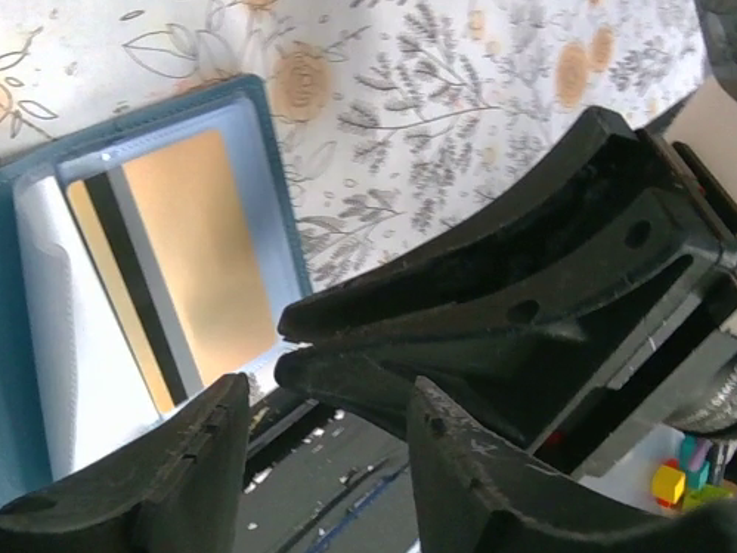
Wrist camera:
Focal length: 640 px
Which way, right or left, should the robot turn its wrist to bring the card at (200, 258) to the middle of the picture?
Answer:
left
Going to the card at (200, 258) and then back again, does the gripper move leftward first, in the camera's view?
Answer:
yes
